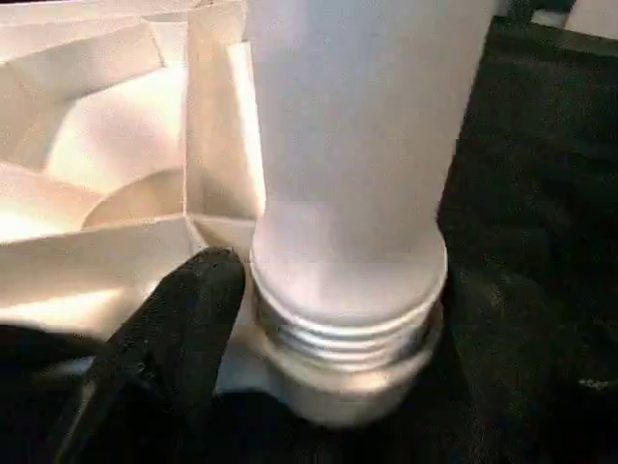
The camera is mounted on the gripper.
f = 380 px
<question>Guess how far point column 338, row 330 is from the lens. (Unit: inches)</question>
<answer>About 3.2in from the camera.</answer>
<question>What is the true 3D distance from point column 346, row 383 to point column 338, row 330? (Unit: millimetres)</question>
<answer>Roughly 15mm in a straight line.</answer>
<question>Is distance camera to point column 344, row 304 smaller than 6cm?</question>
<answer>No</answer>
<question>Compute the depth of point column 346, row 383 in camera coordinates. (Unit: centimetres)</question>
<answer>8.6cm.</answer>
